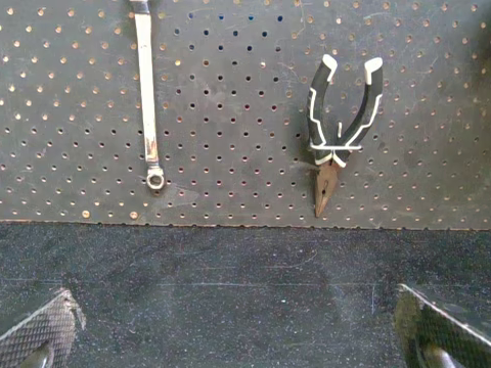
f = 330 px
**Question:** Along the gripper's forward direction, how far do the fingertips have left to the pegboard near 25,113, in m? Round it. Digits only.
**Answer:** 0.24

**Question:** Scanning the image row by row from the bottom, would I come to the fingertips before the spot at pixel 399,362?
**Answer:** no

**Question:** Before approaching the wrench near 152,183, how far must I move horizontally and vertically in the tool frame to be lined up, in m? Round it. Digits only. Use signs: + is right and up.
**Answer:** (-0.09, -0.08)

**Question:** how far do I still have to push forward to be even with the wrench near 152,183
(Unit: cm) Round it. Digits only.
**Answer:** 24

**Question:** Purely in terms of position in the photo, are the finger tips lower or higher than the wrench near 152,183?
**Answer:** lower

